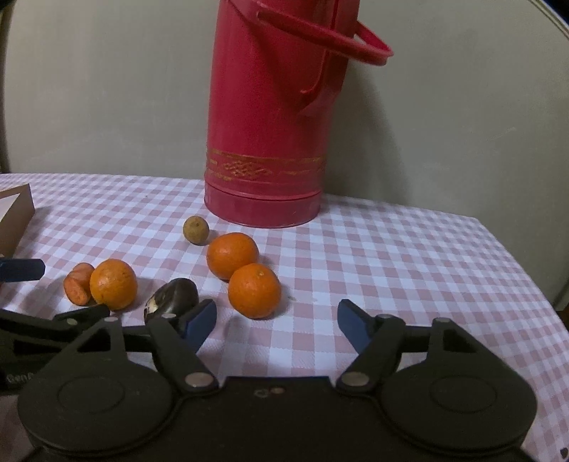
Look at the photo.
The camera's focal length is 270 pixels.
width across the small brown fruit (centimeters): 2.8
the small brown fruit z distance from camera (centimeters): 24.2
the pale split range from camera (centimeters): 15.0
